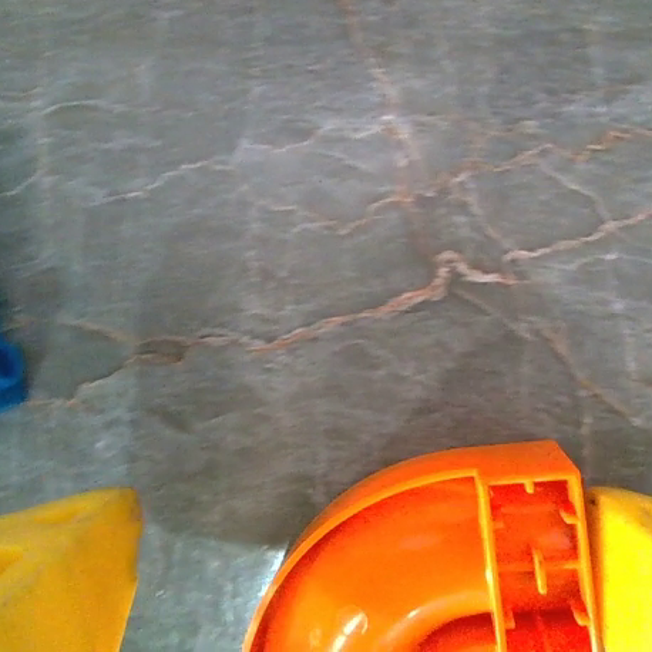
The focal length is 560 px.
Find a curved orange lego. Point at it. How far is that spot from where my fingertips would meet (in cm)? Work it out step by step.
Where the fingertips would meet: at (361, 514), depth ≈ 9.3 cm
Curved orange lego: at (456, 551), depth ≈ 8.9 cm
Ahead = object depth − fingertip depth = 8.9 − 9.3 = -0.4 cm
Right of the fingertips ≈ 1.5 cm
Down from the fingertips ≈ 0.4 cm
Distance = √(ahead² + right² + down²) = √((-0.4)² + 1.5² + 0.4²) = 1.6 cm
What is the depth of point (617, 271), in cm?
10.0
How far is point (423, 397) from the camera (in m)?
0.11
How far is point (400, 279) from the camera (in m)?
0.10
